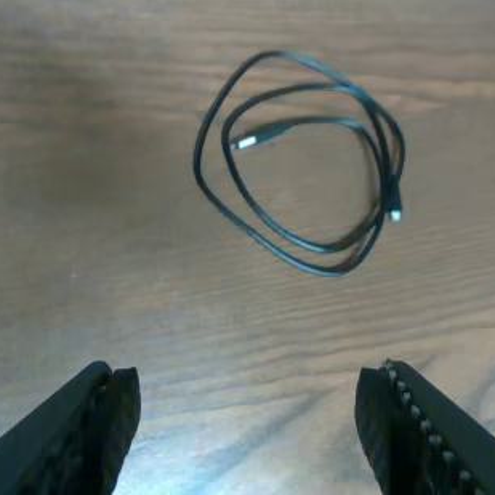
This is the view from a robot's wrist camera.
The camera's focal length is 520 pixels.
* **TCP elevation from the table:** 21 centimetres.
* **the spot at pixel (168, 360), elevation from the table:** 0 centimetres.
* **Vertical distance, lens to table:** 31 centimetres.
